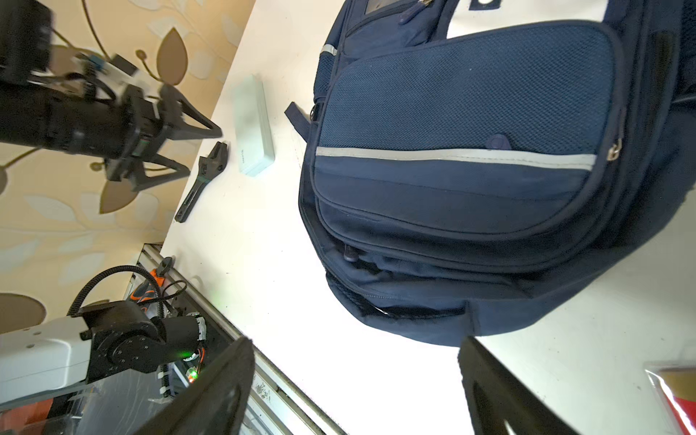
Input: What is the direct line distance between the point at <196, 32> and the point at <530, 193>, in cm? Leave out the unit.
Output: 74.1
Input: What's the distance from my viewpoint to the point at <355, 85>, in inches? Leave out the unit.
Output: 10.1
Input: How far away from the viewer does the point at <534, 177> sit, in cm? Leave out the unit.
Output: 16.0
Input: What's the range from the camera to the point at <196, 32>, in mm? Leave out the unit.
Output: 568
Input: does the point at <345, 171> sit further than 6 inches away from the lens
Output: Yes
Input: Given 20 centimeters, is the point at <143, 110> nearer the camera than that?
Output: No
